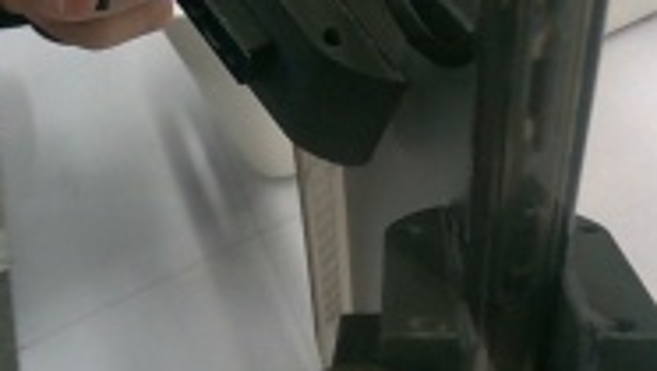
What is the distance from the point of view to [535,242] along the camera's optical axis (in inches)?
3.10

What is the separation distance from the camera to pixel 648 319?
2.92 inches

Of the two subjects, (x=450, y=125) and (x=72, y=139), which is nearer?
(x=450, y=125)

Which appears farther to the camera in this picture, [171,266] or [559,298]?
[171,266]

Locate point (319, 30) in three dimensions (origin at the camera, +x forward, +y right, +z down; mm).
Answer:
(112, -1, -22)

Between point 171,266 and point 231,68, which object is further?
point 171,266

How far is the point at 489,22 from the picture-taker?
0.07 meters

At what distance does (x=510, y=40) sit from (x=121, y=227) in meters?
0.30

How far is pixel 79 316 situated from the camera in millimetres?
324

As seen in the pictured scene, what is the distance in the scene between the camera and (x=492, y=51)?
0.228 feet

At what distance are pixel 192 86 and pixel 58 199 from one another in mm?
86

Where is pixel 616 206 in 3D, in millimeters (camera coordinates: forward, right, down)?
(276, 108, 8)

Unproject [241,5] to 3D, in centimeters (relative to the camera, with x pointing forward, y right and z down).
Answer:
(12.1, -1.3, -2.7)

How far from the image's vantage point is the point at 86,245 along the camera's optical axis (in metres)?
0.35

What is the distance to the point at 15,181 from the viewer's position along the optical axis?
396 millimetres

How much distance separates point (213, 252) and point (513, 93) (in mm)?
265

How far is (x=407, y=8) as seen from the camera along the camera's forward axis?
10.7cm

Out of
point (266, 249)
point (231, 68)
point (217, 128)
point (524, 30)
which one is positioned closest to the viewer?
point (524, 30)

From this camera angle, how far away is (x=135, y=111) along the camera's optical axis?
1.335 ft

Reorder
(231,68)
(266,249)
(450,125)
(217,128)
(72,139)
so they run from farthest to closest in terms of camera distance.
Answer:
(72,139) > (217,128) > (266,249) > (231,68) > (450,125)

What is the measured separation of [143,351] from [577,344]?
0.821ft

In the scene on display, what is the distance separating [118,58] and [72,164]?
7.9cm
